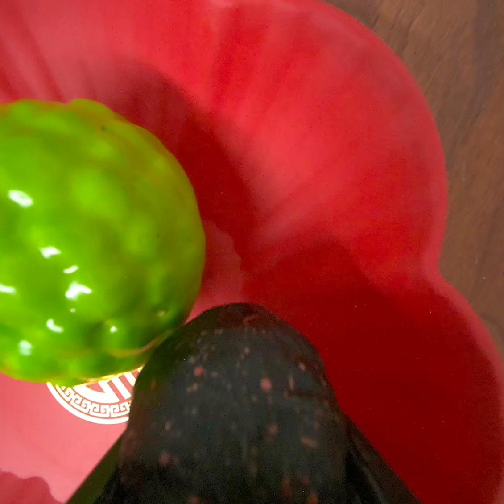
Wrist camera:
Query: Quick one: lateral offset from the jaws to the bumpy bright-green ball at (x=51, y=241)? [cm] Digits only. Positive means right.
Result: -4.0
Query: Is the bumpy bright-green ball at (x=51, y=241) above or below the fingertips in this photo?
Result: above
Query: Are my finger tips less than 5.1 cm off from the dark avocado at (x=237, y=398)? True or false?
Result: true
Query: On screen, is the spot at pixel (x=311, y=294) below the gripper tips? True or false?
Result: false
